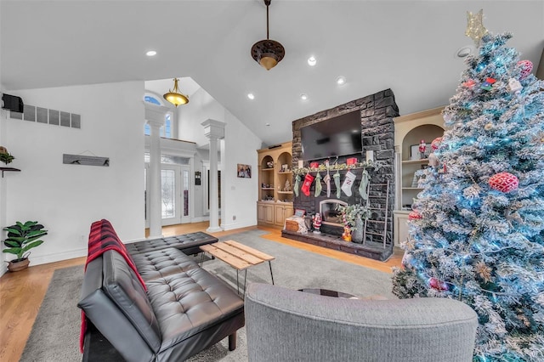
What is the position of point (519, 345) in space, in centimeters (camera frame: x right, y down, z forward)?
(126, 84, 102)

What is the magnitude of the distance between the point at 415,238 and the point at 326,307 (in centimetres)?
127

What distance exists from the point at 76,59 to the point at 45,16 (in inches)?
35.5

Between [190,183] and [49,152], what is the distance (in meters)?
3.82

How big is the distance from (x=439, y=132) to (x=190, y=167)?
22.1 ft

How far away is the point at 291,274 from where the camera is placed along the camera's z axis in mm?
2811

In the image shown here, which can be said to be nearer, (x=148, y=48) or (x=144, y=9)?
(x=144, y=9)

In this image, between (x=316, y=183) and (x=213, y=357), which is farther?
(x=316, y=183)

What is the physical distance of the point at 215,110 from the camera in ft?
19.8

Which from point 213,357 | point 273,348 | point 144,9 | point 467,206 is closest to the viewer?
point 273,348

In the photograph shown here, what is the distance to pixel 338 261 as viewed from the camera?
3277 mm

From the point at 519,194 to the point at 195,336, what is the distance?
2.05 m

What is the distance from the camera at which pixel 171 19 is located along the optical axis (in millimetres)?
2539

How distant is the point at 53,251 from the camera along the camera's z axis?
3299 mm

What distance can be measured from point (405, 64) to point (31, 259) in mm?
6540

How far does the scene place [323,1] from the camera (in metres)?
2.64

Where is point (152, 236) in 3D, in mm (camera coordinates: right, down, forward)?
(-2651, 1236, 4461)

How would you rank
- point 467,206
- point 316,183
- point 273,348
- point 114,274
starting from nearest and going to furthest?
point 273,348, point 114,274, point 467,206, point 316,183

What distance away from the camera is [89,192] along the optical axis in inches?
143

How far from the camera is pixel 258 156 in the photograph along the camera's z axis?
646cm

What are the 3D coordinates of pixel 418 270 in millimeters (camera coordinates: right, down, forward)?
(1039, 635, 1424)

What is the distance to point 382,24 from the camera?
8.90ft
